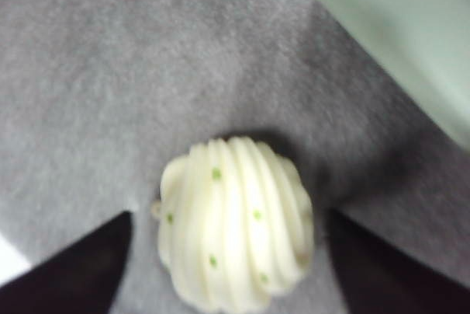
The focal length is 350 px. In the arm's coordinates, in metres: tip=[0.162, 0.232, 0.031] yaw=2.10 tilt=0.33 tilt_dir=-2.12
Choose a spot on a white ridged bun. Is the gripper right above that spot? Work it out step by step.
White ridged bun: at (233, 224)
Spot straight below the gripper: (230, 221)
Error right in the picture: about 0.004 m
Error up in the picture: about 0.006 m
Picture right, in the arm's axes = (cos(yaw), sin(yaw)) = (cos(2.10), sin(2.10)) = (-0.505, 0.863)
Picture up, in the arm's axes = (-sin(yaw), cos(yaw)) = (-0.863, -0.505)
Move = error right * picture right + error up * picture up = 0.004 * (-0.505, 0.863) + 0.006 * (-0.863, -0.505) = (-0.007, 0.000) m
Goal = tip + move = (0.162, 0.232) + (-0.007, 0.000) = (0.155, 0.232) m
Distance to move = sqrt((-0.007)^2 + 0.000^2) = 0.007 m
Lined up (within 0.02 m)? 0.007 < 0.02, so yes
